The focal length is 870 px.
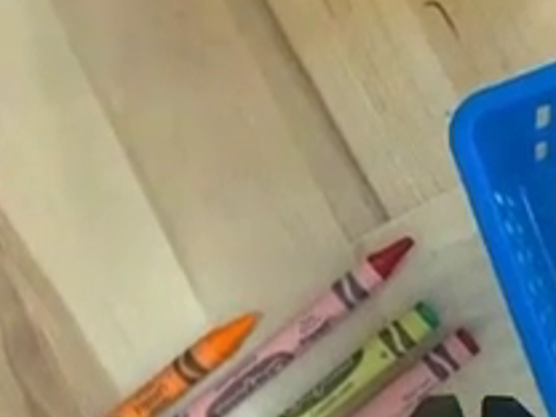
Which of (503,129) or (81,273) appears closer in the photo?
(503,129)

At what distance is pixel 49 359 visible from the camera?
0.251m

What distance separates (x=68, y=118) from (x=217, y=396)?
88 mm

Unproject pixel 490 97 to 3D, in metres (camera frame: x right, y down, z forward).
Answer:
(0.042, -0.022, 0.172)

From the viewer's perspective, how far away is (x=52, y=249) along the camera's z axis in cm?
25.3

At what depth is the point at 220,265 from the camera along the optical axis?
0.794ft

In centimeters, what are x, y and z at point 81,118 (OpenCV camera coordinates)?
(-5.3, -2.4, 25.5)

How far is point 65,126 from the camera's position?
10.06 inches

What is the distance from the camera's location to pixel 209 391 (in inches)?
9.27

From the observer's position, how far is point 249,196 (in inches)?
9.52

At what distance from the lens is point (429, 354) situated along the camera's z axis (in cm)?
22.2

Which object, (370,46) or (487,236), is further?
(370,46)

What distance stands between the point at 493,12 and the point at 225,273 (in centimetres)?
10.0

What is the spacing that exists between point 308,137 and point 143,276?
2.34 inches

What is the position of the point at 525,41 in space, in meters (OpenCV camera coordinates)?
(0.066, -0.044, 0.229)

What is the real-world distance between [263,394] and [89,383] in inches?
1.96

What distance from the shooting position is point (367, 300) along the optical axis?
23.0 cm

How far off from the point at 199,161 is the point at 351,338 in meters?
0.064

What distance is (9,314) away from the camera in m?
0.255
